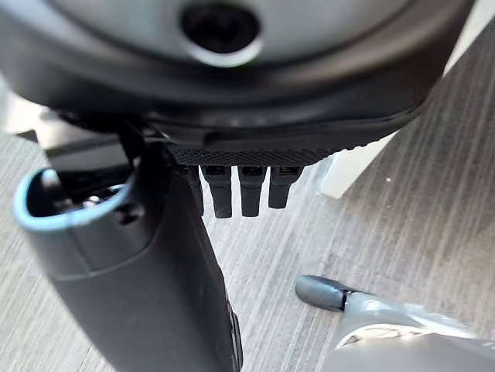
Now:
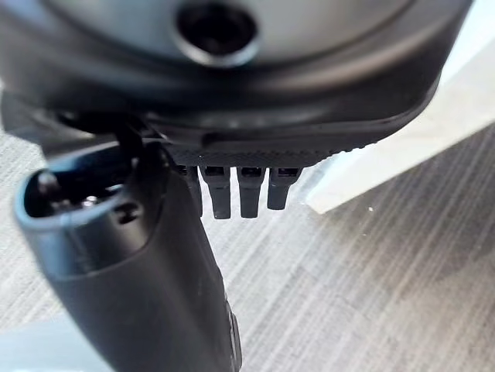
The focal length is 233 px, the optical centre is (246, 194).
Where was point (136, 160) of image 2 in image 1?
on the gripper
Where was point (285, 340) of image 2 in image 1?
[335, 328]
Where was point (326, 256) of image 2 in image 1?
[355, 237]
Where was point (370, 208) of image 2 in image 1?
[388, 179]
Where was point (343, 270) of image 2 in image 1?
[376, 247]
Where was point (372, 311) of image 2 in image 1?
[417, 280]
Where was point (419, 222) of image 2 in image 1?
[443, 178]
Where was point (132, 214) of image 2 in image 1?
on the gripper
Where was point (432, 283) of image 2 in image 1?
[475, 235]
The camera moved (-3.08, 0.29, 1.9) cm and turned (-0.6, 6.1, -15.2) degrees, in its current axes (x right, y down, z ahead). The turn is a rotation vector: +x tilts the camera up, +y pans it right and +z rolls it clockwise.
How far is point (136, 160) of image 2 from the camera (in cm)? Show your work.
Same point in image 1: it moves with the camera, so can't triangulate
Estimated depth ≈ 5.3 cm
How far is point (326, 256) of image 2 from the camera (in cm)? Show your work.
Same point in image 1: (355, 237)
Lens distortion: small
Corrected for the turn = (355, 237) rotated by (0.6, -6.1, 15.2) degrees = (312, 256)
Disparity in x = 312 - 326 = -14 px
Pixels from centre = 312 - 246 = 66 px
Depth = (focal length * move right - pixels from centre * move ahead) / disparity = (233 * (-3.08) - 66 * 1.9) / (-14) = (-717.64 - 125.4) / (-14) = -843.04 / (-14) = 60.2 cm
